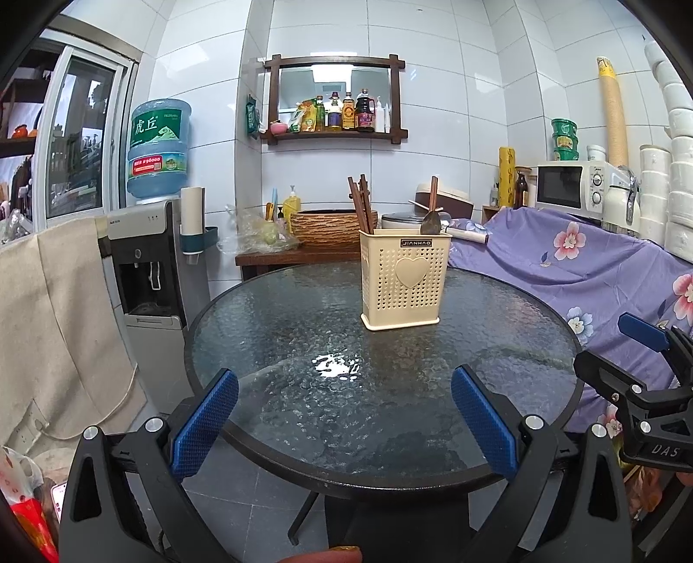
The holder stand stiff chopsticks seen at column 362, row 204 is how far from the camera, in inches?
~16.3 inches
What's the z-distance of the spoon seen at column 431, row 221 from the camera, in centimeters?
~42.6 centimeters
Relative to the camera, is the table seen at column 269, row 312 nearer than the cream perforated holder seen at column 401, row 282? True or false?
false
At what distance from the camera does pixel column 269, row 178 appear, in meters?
~1.314 meters
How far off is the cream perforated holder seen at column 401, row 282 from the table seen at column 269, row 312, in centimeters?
~26.1 centimeters
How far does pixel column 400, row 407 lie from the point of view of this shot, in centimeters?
~27.1 centimeters
